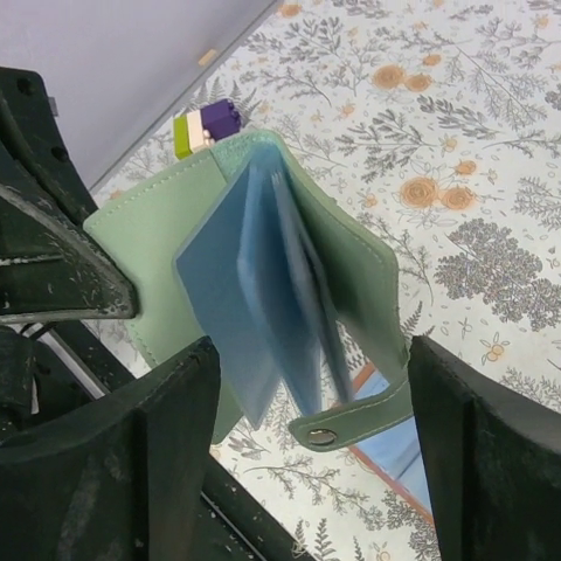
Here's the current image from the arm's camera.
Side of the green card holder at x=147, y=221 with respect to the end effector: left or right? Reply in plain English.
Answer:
With respect to the fingers, the green card holder at x=147, y=221 is located on the left.
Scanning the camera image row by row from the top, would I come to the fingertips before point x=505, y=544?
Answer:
Yes.
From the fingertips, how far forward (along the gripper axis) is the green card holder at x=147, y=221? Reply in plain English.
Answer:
Along the gripper's pointing direction, the green card holder at x=147, y=221 lies ahead of the fingertips by 4.9 cm.
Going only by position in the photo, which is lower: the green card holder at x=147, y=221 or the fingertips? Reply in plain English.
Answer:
In the photo, the fingertips appear lower than the green card holder at x=147, y=221.
